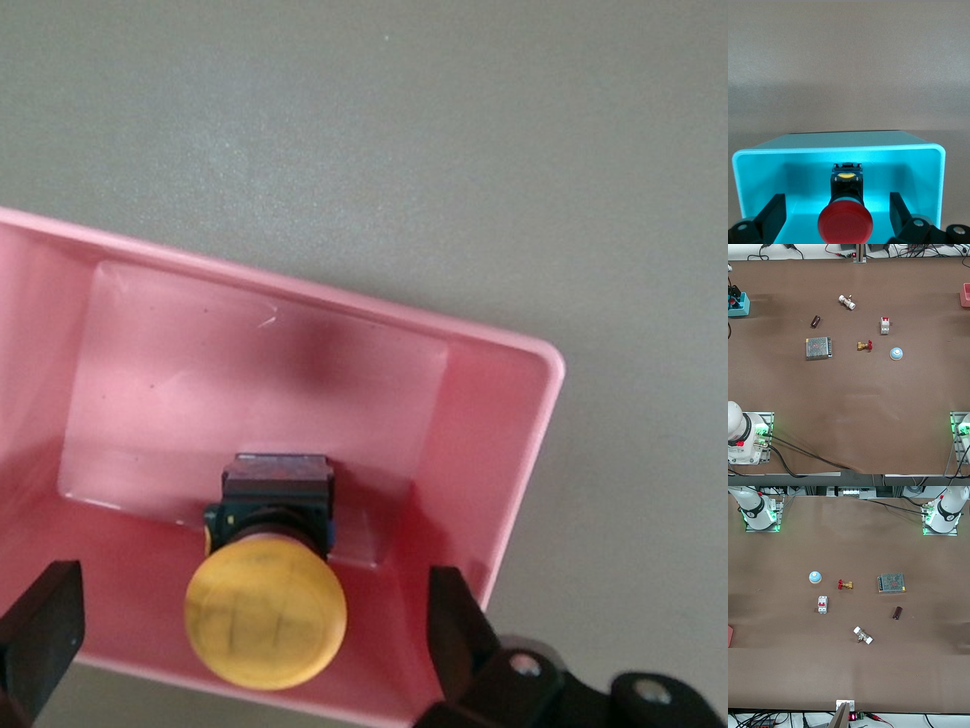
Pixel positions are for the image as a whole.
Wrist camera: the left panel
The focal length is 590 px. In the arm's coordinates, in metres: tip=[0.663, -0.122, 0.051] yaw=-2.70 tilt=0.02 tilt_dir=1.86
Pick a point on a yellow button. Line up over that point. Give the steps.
Yellow button: at (265, 614)
Spot straight below the gripper: (261, 579)
Offset right in the picture ≈ 0.003 m
Offset up in the picture ≈ 0.005 m (measured in the arm's xy plane; from this camera angle, the point appears below the landing spot)
Picture right, in the arm's axes = (cos(yaw), sin(yaw)) = (cos(-2.70), sin(-2.70)) = (-0.904, -0.427)
Picture up, in the arm's axes = (-sin(yaw), cos(yaw)) = (0.427, -0.904)
Move = offset right * picture right + offset up * picture up = 0.003 * (-0.904, -0.427) + 0.005 * (0.427, -0.904) = (-0.001, -0.006) m
New position = tip + move = (0.663, -0.122) + (-0.001, -0.006) = (0.662, -0.128) m
Distance to move = sqrt((-0.001)^2 + (-0.006)^2) = 0.006 m
Lined up already (within 0.02 m)? 0.006 < 0.02, so yes
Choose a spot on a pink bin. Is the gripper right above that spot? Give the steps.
Pink bin: at (265, 357)
Spot straight below the gripper: (261, 579)
Offset right in the picture ≈ 0.000 m
Offset up in the picture ≈ 0.056 m
Picture right, in the arm's axes = (cos(yaw), sin(yaw)) = (cos(-2.70), sin(-2.70)) = (-0.904, -0.427)
Picture up, in the arm's axes = (-sin(yaw), cos(yaw)) = (0.427, -0.904)
Move = offset right * picture right + offset up * picture up = 0.000 * (-0.904, -0.427) + 0.056 * (0.427, -0.904) = (0.024, -0.051) m
New position = tip + move = (0.663, -0.122) + (0.024, -0.051) = (0.687, -0.173) m
Distance to move = sqrt(0.024^2 + (-0.051)^2) = 0.056 m
Lined up (within 0.02 m)? 0.056 >= 0.02, so no
